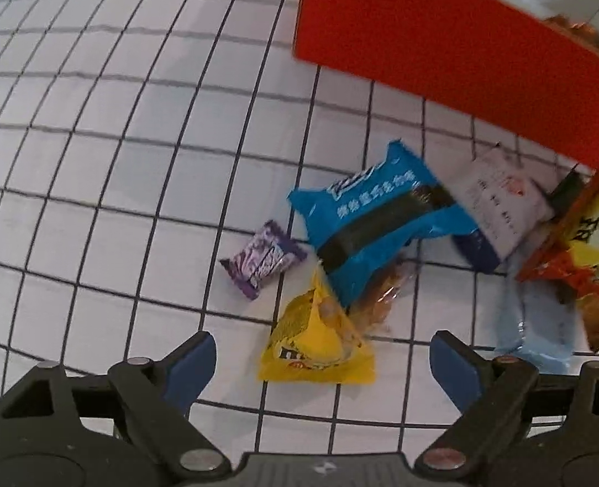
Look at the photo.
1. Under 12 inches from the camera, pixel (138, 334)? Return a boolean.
true
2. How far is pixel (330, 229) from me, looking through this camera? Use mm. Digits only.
211
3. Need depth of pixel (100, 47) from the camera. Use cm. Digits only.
25.9
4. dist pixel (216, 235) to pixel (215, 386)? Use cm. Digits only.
8.2
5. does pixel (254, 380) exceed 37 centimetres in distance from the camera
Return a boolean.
false
